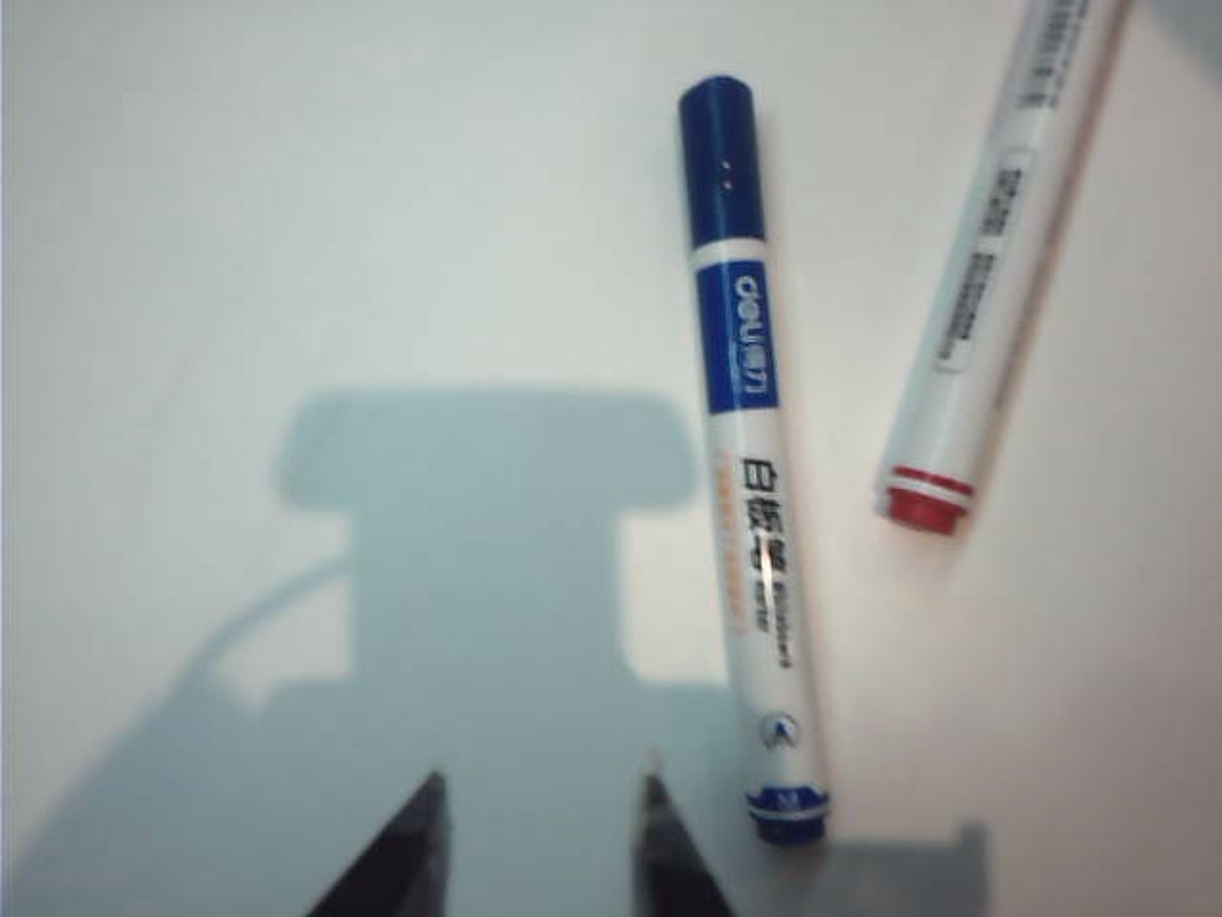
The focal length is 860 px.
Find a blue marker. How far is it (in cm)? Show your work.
Position in the image: (757, 553)
Endpoints: (707, 81), (790, 843)
Size in the image = √((790 - 707)² + (843 - 81)²) = 767 px
Physical size ≈ 14.3 cm
Distance = focal length · physical size / size in the image = 860 · 14.3 / 767 = 16.0 cm
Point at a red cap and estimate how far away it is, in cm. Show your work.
Position in the image: (923, 511)
Endpoints: (891, 503), (955, 520)
Size in the image = √((955 - 891)² + (520 - 503)²) = 66 px
Physical size ≈ 1.2 cm
Distance = focal length · physical size / size in the image = 860 · 1.2 / 66 = 15.6 cm
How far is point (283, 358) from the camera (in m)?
0.184
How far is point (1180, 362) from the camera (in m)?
0.171
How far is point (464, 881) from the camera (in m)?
0.174
